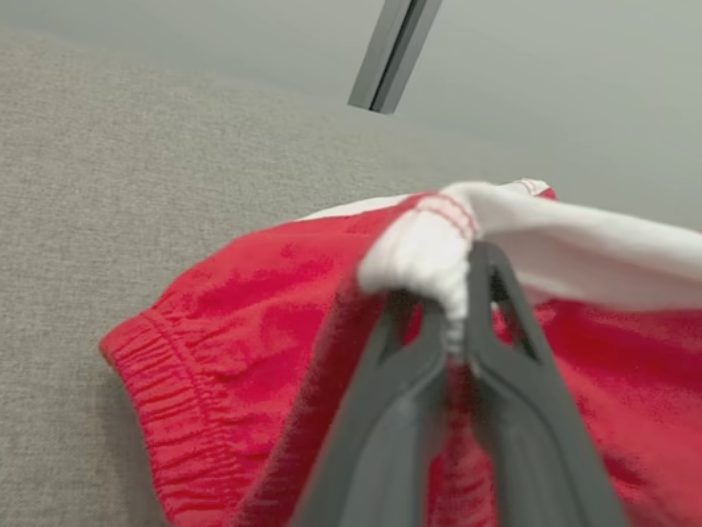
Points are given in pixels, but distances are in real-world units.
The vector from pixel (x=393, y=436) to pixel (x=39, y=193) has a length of 10 in.
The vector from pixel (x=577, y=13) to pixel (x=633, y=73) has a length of 5 in.
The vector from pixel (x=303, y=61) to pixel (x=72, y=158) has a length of 18 in.
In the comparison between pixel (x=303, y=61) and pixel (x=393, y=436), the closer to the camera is pixel (x=393, y=436).
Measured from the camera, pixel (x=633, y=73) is 32 in away.
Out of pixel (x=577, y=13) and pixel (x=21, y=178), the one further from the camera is pixel (x=577, y=13).
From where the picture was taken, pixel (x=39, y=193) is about 11 in away.
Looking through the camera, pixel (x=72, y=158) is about 12 in away.
